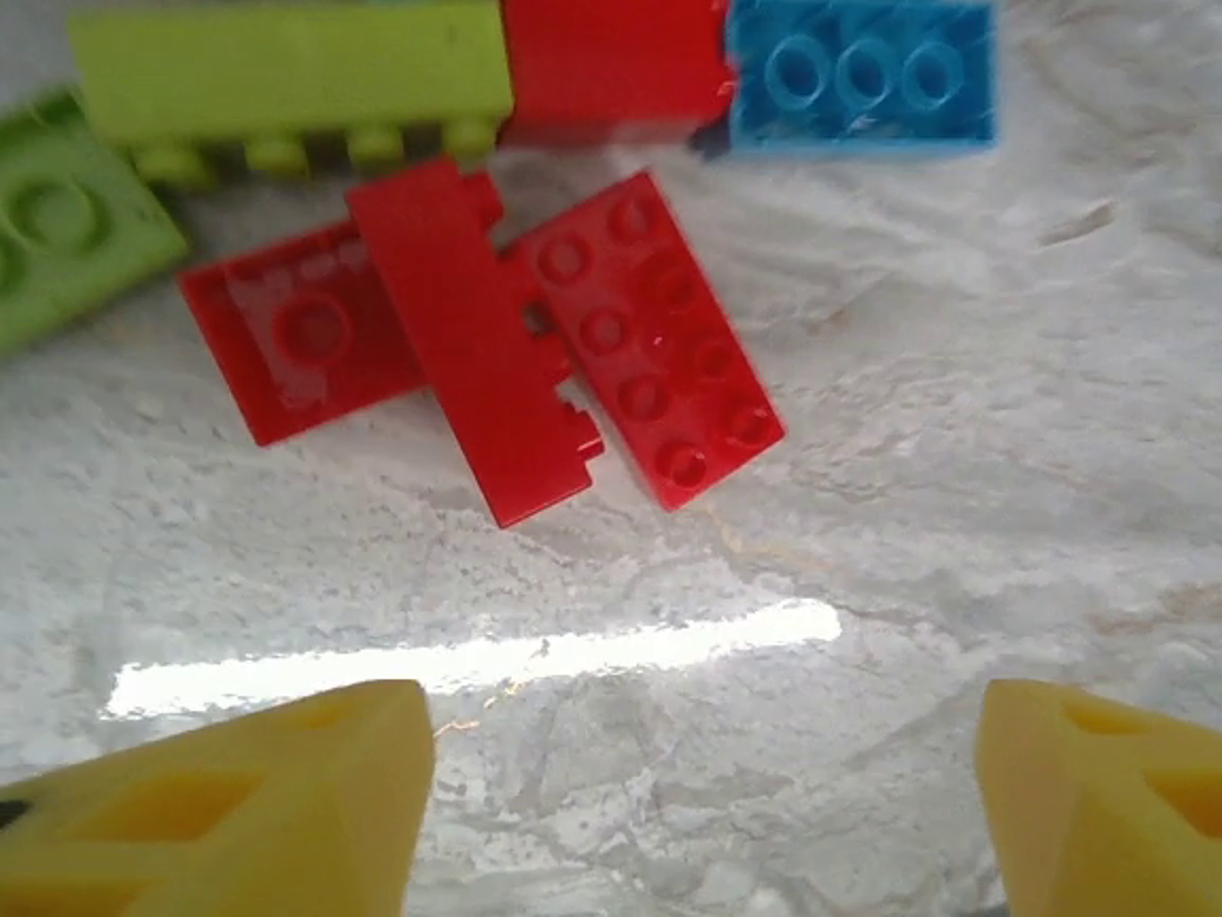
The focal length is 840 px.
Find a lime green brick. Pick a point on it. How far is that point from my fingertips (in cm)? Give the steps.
Where the fingertips would meet: at (701, 722), depth ≈ 9.3 cm
Lime green brick: at (287, 77), depth ≈ 13.2 cm
Ahead = object depth − fingertip depth = 13.2 − 9.3 = 3.9 cm
Right of the fingertips ≈ -6.5 cm
Down from the fingertips ≈ -8.8 cm
Straight-line distance = √(ahead² + right² + down²) = √(3.9² + (-6.5)² + (-8.8)²) = 11.6 cm
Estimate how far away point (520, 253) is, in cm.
15.7
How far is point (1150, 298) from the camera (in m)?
0.233
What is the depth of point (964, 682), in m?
0.228
